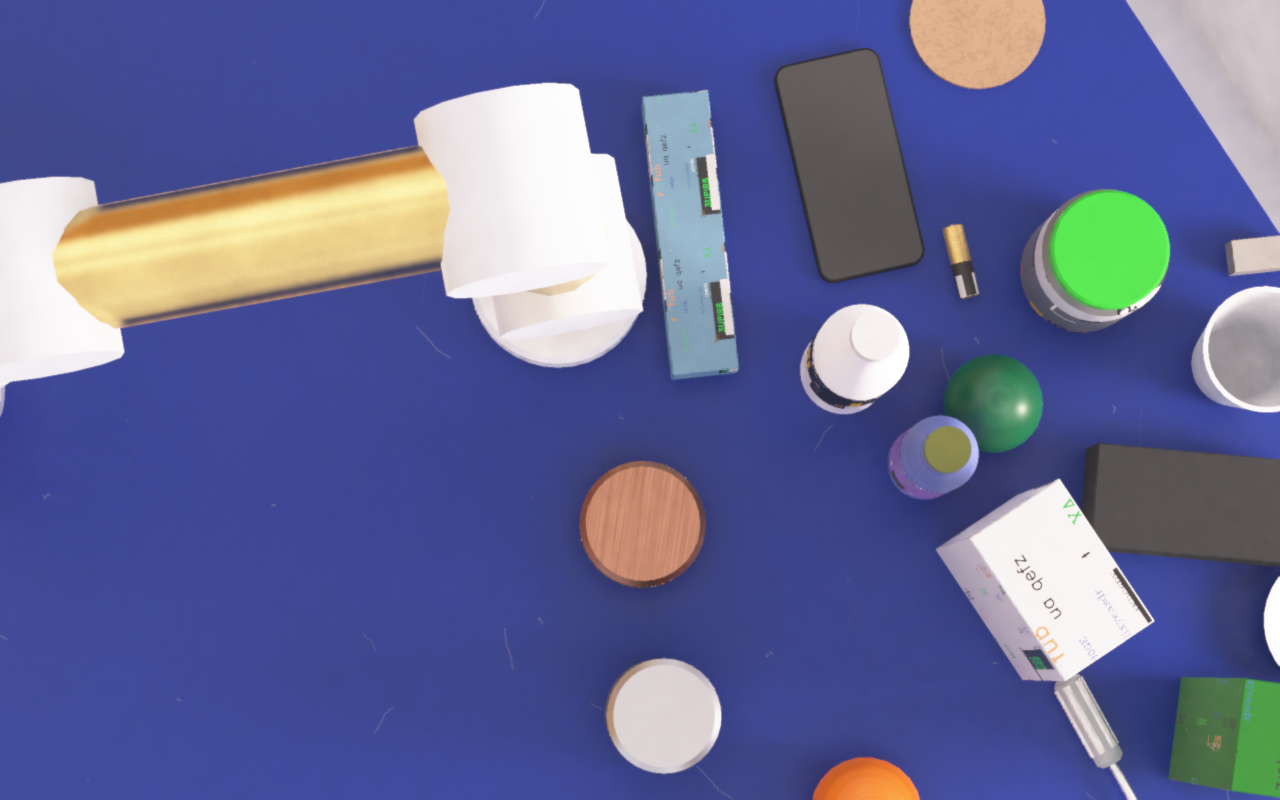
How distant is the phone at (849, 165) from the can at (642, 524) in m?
~0.29 m
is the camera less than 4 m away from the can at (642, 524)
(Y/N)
Y
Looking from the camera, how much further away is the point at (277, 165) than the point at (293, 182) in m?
~0.44 m
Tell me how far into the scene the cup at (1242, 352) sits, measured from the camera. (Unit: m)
~2.18 m
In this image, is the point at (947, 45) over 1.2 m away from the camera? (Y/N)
Y
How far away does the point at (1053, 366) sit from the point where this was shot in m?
~2.18 m
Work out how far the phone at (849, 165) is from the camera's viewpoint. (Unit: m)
~2.18 m
